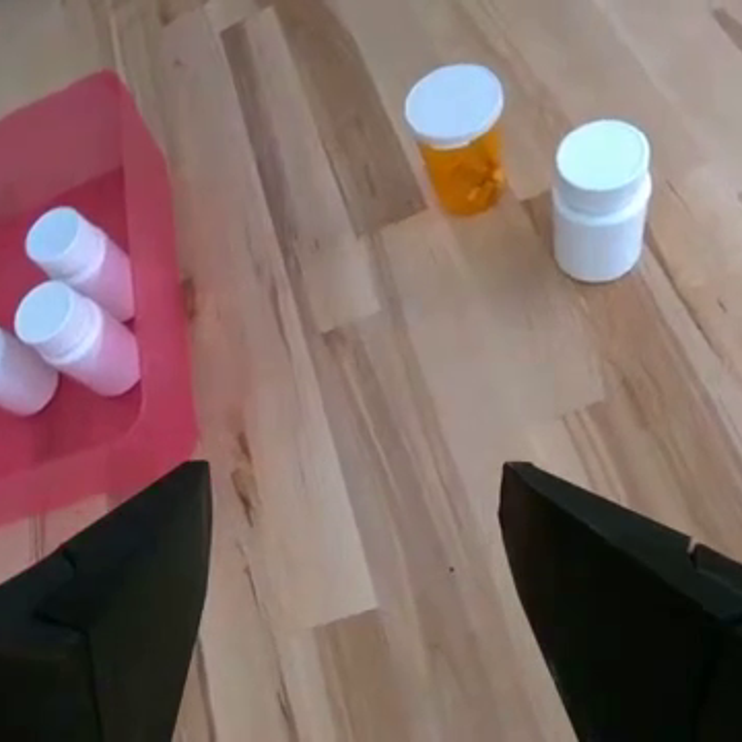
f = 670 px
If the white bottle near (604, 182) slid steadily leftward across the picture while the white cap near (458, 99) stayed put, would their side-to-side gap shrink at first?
yes
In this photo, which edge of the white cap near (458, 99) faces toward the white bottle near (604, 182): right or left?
right
